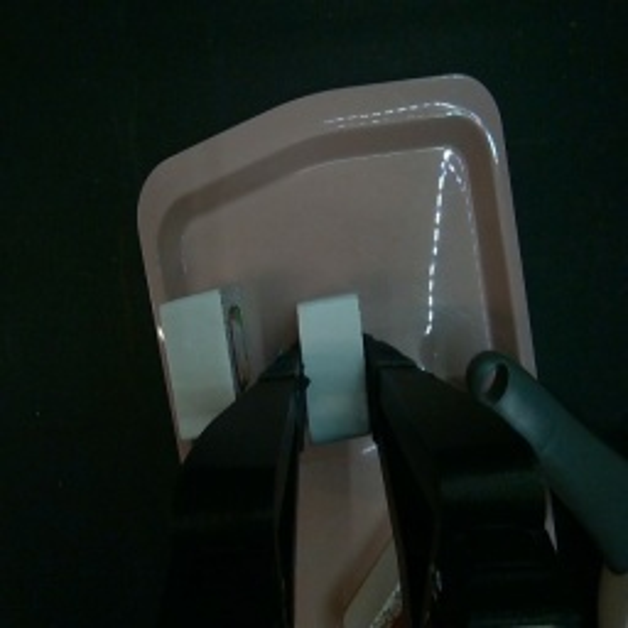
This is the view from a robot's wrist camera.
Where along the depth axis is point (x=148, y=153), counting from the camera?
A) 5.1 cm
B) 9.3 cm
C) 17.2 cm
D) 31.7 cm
C
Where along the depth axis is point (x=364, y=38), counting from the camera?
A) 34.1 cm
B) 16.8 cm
B
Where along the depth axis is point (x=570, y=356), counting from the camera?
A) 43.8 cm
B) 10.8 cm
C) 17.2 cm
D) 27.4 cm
C
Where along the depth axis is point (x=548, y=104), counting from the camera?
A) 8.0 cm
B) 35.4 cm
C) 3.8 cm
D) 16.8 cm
D
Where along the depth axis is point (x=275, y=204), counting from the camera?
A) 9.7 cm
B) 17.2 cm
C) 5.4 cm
B
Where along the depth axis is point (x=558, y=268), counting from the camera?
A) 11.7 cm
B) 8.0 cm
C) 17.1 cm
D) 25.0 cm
C
